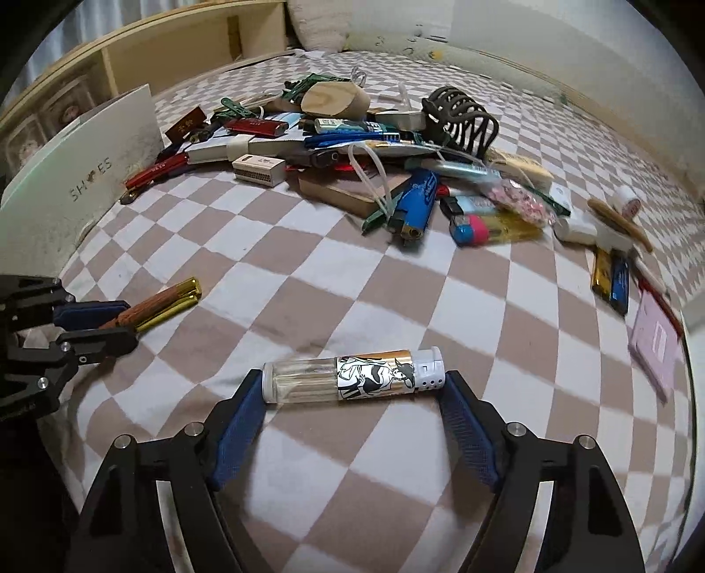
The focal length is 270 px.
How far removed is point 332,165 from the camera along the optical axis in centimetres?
18.3

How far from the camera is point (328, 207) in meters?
0.188

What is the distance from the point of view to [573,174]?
0.262 metres

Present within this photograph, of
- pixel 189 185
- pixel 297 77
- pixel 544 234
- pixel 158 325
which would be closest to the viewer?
pixel 158 325

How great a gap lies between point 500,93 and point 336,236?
2.397 feet

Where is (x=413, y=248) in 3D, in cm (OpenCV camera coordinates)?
(3.6, -3.4, 16.3)

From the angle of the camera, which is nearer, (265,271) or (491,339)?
(491,339)

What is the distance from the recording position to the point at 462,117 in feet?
0.582

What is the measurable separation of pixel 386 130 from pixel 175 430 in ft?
0.909

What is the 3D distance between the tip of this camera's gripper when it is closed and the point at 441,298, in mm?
62

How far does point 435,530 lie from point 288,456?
0.219ft

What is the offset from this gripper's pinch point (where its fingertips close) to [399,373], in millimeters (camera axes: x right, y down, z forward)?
(17, -9, -23)

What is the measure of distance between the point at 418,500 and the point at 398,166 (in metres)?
0.223

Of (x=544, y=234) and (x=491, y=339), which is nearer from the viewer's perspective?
(x=491, y=339)

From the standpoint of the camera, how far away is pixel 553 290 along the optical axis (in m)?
0.147

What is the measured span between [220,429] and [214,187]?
224 millimetres

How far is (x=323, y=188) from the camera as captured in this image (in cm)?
18.5

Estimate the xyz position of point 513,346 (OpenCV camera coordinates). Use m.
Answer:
(0.083, 0.022, 0.124)

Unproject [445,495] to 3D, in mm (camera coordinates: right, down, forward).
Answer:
(36, 76, 84)

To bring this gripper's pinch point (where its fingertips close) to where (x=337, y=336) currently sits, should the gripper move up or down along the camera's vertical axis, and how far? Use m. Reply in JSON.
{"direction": "up", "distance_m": 0.021}

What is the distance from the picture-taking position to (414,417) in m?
0.105

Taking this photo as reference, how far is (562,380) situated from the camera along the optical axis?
0.364ft

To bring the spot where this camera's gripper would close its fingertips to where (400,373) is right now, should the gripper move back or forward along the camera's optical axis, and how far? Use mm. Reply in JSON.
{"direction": "back", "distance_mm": 23}

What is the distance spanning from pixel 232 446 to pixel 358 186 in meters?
0.175

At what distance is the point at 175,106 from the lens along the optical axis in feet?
1.336

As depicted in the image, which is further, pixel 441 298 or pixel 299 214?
pixel 299 214

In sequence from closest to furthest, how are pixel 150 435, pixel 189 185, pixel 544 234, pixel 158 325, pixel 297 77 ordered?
pixel 150 435, pixel 158 325, pixel 544 234, pixel 189 185, pixel 297 77
